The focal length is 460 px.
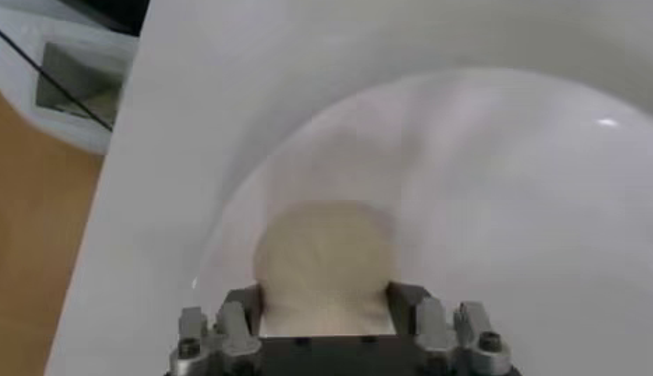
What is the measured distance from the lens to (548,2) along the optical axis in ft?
0.93

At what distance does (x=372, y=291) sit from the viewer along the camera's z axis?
0.23m

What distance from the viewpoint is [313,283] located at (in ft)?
0.76

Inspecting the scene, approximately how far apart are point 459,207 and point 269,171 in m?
0.11

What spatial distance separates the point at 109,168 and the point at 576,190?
0.28m

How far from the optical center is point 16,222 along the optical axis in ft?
3.56

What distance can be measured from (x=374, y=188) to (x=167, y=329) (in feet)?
0.49

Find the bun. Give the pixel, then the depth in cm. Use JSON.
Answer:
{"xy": [325, 256], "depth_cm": 23.4}

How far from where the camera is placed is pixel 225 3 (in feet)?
0.97

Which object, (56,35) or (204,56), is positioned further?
(56,35)

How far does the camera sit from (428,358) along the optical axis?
0.480ft

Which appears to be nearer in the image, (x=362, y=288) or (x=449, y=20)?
(x=362, y=288)

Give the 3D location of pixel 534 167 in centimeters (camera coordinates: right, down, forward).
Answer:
(11.6, -1.2, 26.0)

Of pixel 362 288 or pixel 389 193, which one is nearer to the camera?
pixel 362 288

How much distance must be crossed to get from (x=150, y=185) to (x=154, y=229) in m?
0.03

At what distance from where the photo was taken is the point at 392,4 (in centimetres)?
29.0

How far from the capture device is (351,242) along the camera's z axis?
0.24 meters

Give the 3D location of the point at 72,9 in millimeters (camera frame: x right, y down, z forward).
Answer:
(-473, -332, 844)
